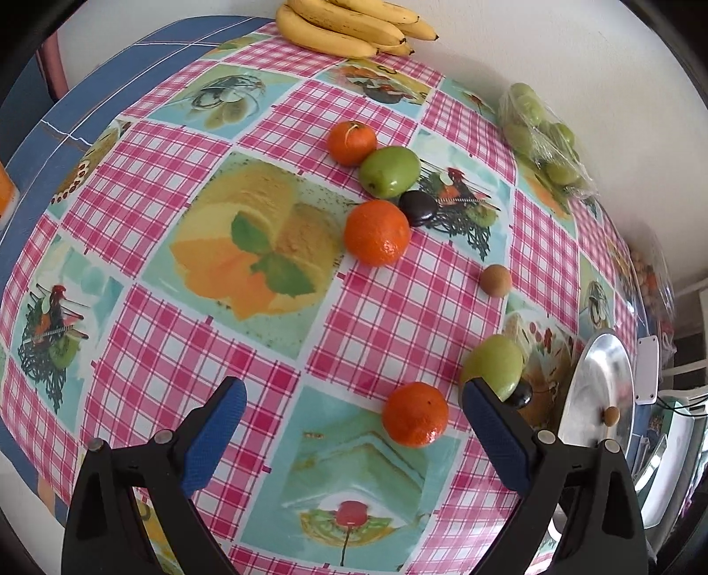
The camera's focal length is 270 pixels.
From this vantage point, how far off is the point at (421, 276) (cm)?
About 18.3 cm
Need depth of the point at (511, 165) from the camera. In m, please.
About 0.253 m
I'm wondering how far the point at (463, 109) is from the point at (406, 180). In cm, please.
About 22.5 cm
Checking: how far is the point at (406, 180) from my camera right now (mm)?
About 171 mm
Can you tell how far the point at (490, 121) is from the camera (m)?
About 0.282 m
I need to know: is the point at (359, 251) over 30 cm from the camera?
No
